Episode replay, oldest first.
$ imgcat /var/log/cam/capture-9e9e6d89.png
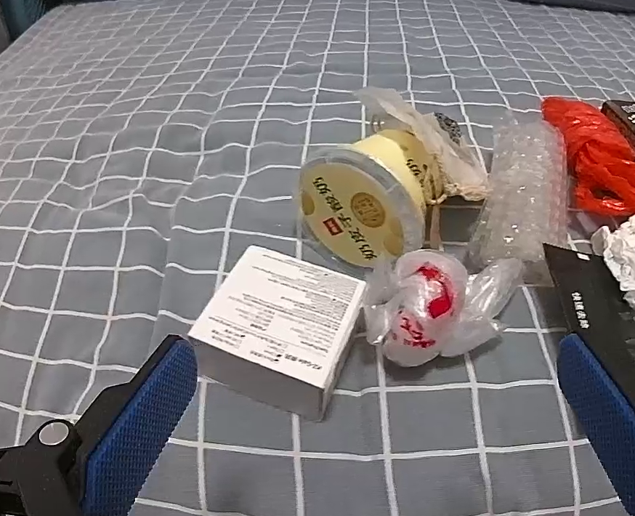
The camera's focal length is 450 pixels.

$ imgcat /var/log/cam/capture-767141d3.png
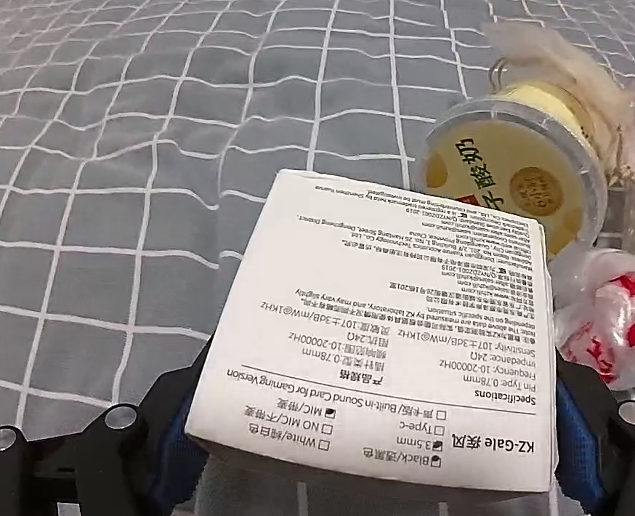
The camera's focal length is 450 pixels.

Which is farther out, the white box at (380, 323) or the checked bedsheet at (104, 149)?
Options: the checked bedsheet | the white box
the checked bedsheet
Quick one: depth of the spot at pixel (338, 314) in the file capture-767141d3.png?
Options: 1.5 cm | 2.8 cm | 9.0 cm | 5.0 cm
9.0 cm
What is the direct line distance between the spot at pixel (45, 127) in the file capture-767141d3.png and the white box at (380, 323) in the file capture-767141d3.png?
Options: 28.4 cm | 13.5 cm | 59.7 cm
28.4 cm
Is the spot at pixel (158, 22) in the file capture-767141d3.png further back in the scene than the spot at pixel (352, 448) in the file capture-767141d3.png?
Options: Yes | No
Yes
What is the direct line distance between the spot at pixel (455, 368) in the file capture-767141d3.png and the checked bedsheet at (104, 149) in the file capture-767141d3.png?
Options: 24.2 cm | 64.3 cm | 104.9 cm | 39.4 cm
24.2 cm
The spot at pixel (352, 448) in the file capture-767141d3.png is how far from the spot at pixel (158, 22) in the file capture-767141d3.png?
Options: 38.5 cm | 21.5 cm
38.5 cm
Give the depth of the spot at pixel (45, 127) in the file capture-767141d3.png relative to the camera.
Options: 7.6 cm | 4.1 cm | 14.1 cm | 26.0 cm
26.0 cm
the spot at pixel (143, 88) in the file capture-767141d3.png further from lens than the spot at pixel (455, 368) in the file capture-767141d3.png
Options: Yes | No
Yes
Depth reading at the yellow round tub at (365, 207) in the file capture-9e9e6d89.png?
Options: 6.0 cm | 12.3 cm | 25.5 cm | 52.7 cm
25.5 cm
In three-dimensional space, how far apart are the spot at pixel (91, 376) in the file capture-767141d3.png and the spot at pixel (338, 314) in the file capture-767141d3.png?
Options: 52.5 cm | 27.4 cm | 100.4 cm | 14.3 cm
14.3 cm
